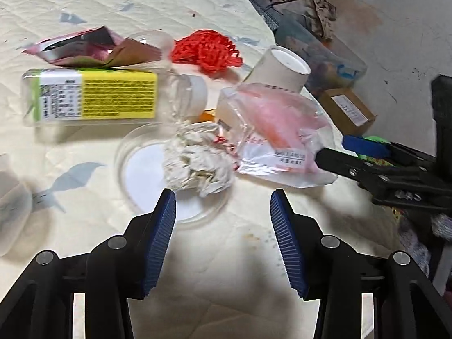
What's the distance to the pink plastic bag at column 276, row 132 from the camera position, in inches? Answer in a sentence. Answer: The pink plastic bag at column 276, row 132 is at a depth of 8.9 in.
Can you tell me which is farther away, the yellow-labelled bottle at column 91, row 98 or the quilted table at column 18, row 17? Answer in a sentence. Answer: Looking at the yellow-labelled bottle at column 91, row 98 and the quilted table at column 18, row 17, the one further back is the quilted table.
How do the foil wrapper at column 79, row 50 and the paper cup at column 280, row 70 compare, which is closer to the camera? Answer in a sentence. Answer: When the foil wrapper at column 79, row 50 and the paper cup at column 280, row 70 are compared by distance to the camera, the closer is the foil wrapper.
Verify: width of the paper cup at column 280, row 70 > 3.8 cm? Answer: Yep.
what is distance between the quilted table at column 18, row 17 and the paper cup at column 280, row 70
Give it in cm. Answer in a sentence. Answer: distance from the quilted table at column 18, row 17 to the paper cup at column 280, row 70 is roughly 39.8 cm
